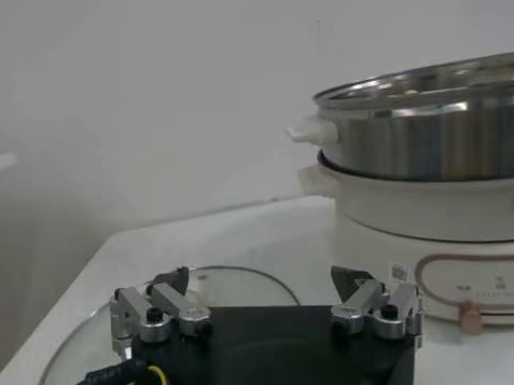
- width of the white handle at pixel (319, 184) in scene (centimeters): 3.3
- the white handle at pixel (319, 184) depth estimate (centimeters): 39.8
